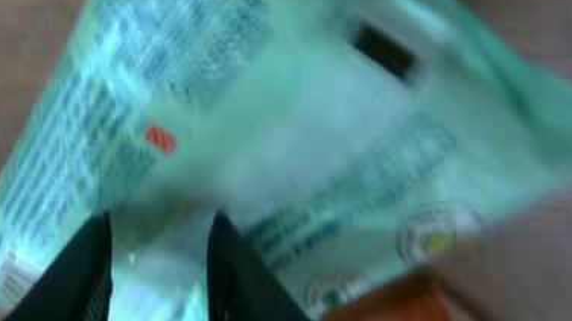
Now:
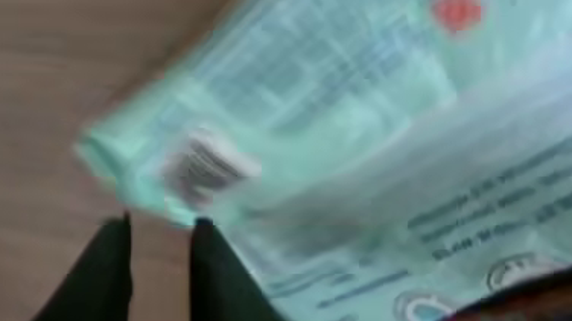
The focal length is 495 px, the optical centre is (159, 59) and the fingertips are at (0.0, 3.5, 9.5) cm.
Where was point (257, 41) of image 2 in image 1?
[32, 175]
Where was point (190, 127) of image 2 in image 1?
[3, 246]
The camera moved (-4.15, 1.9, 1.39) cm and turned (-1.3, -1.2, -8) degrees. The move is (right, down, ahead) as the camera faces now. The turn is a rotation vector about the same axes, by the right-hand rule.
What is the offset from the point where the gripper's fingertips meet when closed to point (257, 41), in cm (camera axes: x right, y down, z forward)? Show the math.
In image 1: (32, 175)
Lens distortion: small
With the camera's turn undone = (32, 175) rotated by (1.3, 1.2, 8) degrees = (30, 145)
Disparity in x = 30 - 257 = -227 px
Pixels from centre = 30 - 159 = -129 px
Depth = (focal length · move right - pixels from centre · move ahead) / disparity = (495 · (-4.15) - (-129) · 1.39) / (-227) = (-2054.25 - (-179.31)) / (-227) = -1874.94 / (-227) = 8.3 cm
Right of the camera = (x - centre x) · depth / focal length = (257 - 159) · 8.3 / 495 = 1.6 cm
Down from the camera = (y - centre y) · depth / focal length = (41 - 59) · 8.3 / 495 = -0.3 cm
From the fingertips = (right, down, depth) - fingertips = (1.6, -0.3, 8.3) - (0.0, 3.5, 9.5) = (1.6, -3.8, -1.2) cm
Would the fingertips close on that exact spot? no
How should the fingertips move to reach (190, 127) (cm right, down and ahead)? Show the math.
In image 1: (3, 246)
Lens distortion: small
With the camera's turn undone = (3, 246) rotated by (1.3, 1.2, 8) degrees = (-8, 210)
Disparity in x = -8 - 190 = -198 px
Pixels from centre = -8 - 159 = -167 px
Depth = (focal length · move right - pixels from centre · move ahead) / disparity = (495 · (-4.15) - (-167) · 1.39) / (-198) = (-2054.25 - (-232.13)) / (-198) = -1822.12 / (-198) = 9.2 cm
Right of the camera = (x - centre x) · depth / focal length = (190 - 159) · 9.2 / 495 = 0.6 cm
Down from the camera = (y - centre y) · depth / focal length = (127 - 59) · 9.2 / 495 = 1.3 cm
From the fingertips = (right, down, depth) - fingertips = (0.6, 1.3, 9.2) - (0.0, 3.5, 9.5) = (0.6, -2.2, -0.3) cm
Would the fingertips close on that exact spot? no
